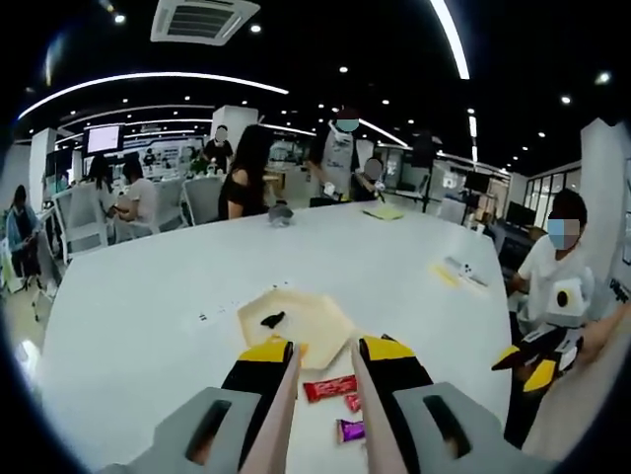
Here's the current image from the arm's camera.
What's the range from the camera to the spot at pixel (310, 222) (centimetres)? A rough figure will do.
It's 103 centimetres away.
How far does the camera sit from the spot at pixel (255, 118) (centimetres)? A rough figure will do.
Somewhere near 469 centimetres.
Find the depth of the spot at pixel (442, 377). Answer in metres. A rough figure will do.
Looks like 0.27 metres.
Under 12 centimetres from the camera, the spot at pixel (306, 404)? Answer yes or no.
no
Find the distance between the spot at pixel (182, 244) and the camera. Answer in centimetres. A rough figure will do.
The spot at pixel (182, 244) sits about 64 centimetres away.
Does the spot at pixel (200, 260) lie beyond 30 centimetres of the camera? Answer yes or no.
yes
